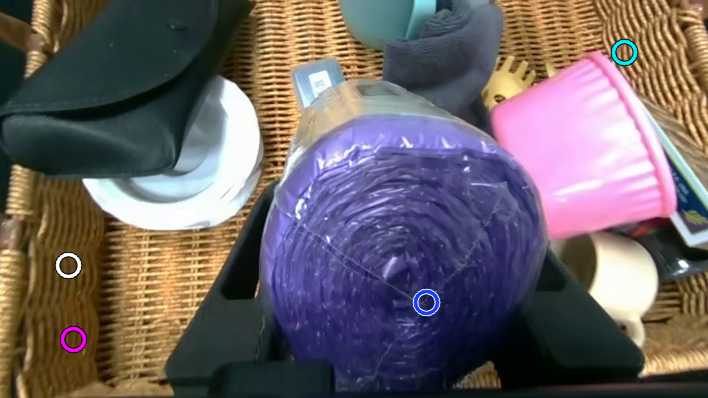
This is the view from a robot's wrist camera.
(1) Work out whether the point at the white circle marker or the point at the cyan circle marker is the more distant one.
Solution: the point at the cyan circle marker
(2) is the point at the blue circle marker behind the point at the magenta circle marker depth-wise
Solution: no
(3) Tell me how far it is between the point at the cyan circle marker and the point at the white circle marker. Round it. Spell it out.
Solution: fifteen inches
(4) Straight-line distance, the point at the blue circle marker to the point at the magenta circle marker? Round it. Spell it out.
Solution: eight inches
